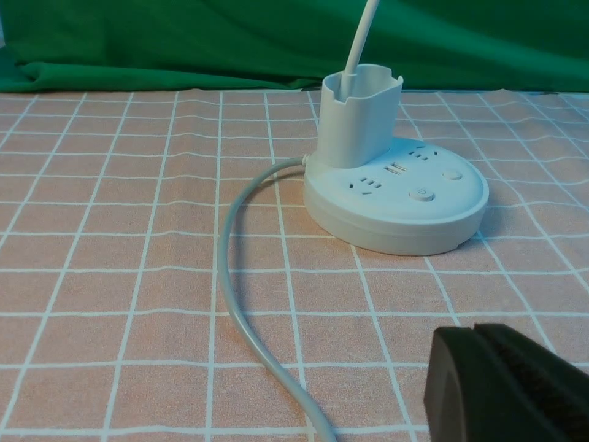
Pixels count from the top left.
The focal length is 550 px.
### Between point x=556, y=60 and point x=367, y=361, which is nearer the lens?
Of point x=556, y=60 and point x=367, y=361, the one nearer the lens is point x=367, y=361.

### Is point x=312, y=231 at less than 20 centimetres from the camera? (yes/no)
No

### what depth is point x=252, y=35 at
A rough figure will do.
From the viewpoint of this photo, point x=252, y=35 is 58 centimetres away.

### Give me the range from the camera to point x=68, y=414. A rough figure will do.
The range from the camera to point x=68, y=414 is 26 centimetres.

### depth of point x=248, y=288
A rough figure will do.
In camera coordinates, point x=248, y=288 has a depth of 34 centimetres.

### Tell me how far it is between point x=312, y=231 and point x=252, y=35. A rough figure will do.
Point x=312, y=231 and point x=252, y=35 are 28 centimetres apart.

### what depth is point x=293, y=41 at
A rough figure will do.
From the lens, point x=293, y=41 is about 59 centimetres away.

